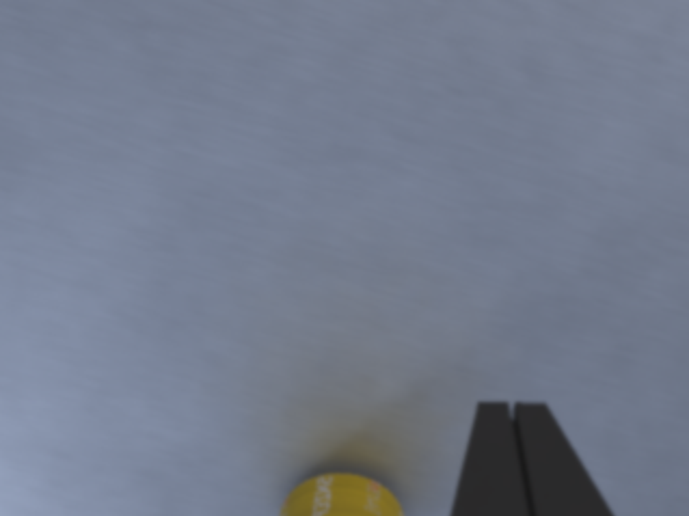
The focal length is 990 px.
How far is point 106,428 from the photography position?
0.508 m

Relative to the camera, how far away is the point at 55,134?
44.1cm

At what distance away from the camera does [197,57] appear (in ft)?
1.382

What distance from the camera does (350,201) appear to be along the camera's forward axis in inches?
17.51

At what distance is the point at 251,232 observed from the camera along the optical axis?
45.4cm

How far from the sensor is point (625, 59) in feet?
1.340

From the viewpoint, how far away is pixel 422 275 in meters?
0.458
